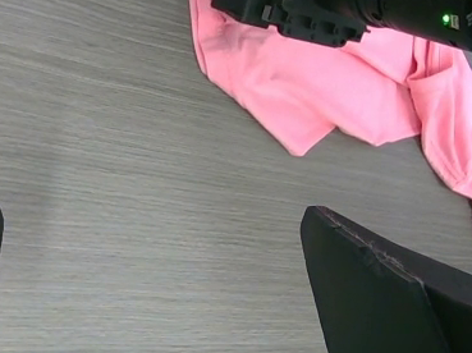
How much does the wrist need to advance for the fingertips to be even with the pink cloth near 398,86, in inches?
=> Looks like 11.0 in.
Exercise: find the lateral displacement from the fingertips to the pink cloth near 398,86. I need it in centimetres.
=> From here, 23.2 cm right.
